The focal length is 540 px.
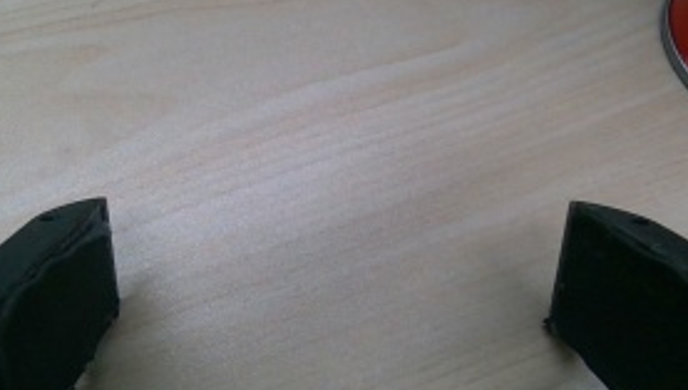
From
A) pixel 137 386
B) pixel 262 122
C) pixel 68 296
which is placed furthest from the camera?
pixel 262 122

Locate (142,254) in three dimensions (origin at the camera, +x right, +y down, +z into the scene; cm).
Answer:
(-4.1, 1.2, 10.7)

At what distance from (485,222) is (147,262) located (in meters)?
0.071

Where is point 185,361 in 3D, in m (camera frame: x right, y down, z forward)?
(-0.030, 0.031, 0.098)

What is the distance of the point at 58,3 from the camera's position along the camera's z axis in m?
0.137

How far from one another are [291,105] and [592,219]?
0.070 metres

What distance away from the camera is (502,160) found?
12.5 cm

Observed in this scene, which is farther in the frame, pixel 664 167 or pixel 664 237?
pixel 664 167

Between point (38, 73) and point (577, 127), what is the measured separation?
0.130 meters

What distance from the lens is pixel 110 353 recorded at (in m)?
0.097

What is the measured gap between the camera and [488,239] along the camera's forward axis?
0.116 meters

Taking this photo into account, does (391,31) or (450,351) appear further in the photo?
(391,31)

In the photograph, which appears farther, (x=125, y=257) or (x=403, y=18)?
(x=403, y=18)

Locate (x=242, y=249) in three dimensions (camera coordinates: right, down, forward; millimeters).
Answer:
(-21, 11, 109)

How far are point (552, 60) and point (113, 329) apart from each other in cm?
12.0

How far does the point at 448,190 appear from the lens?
12.0 cm

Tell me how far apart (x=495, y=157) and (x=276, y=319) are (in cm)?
6.1

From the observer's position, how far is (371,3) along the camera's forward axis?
14.6 cm

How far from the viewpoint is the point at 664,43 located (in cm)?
14.6

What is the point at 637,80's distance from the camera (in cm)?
14.0

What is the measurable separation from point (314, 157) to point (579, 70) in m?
0.071

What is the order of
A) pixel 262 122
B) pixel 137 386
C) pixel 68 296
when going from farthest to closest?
pixel 262 122 → pixel 137 386 → pixel 68 296

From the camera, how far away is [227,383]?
0.097 metres
